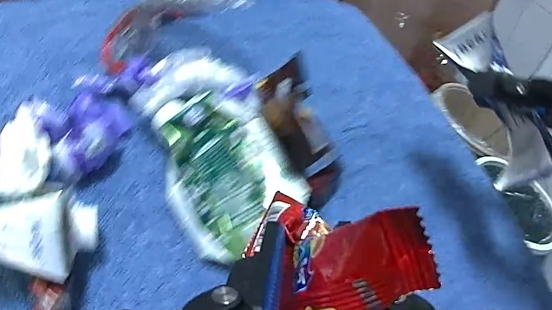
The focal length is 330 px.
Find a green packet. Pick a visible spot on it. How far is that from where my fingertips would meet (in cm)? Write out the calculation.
Where the fingertips would meet: at (308, 230), depth: about 13.1 cm
Green packet: at (227, 166), depth: about 21.2 cm
Ahead = object depth - fingertip depth = 21.2 - 13.1 = 8.1 cm
Right of the fingertips: about -5.3 cm
Down from the fingertips: about -2.0 cm
Straight-line distance = sqrt(ahead^2 + right^2 + down^2) = sqrt(8.1^2 + (-5.3)^2 + (-2.0)^2) = 9.9 cm
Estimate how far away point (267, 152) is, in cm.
21.7
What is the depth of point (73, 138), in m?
0.19
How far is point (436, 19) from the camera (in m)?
0.96
